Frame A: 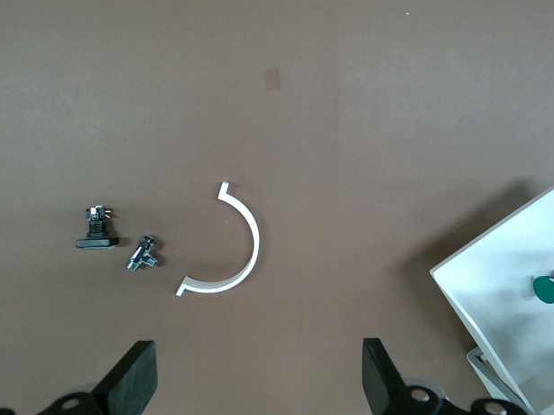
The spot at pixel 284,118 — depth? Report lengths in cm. Estimated at 52.7 cm.
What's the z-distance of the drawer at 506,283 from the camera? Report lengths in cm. That's 52.6 cm.
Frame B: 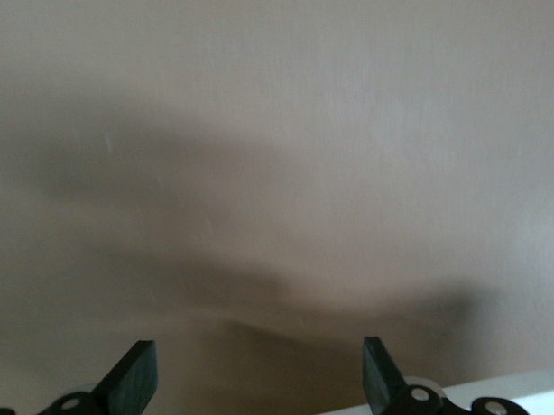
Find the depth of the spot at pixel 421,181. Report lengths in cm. Roughly 19.3 cm.
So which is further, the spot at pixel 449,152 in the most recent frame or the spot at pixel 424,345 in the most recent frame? The spot at pixel 424,345 in the most recent frame is the more distant one.
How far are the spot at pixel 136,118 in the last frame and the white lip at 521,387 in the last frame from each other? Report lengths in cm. Best guess: 25.2 cm.
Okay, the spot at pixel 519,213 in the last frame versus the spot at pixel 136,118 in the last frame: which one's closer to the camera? The spot at pixel 136,118 in the last frame is in front.
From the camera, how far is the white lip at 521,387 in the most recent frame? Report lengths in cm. About 19.0 cm from the camera.
